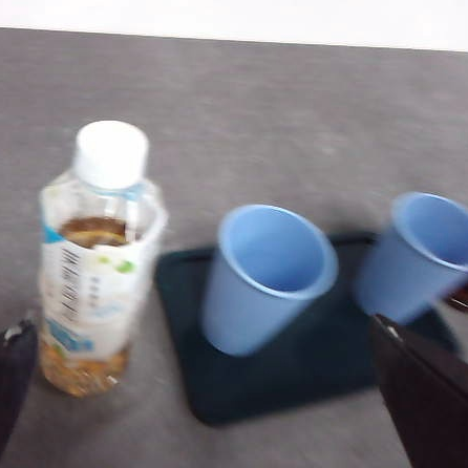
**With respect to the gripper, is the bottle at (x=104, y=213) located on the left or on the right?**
left

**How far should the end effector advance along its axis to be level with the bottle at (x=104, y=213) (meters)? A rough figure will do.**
0.11

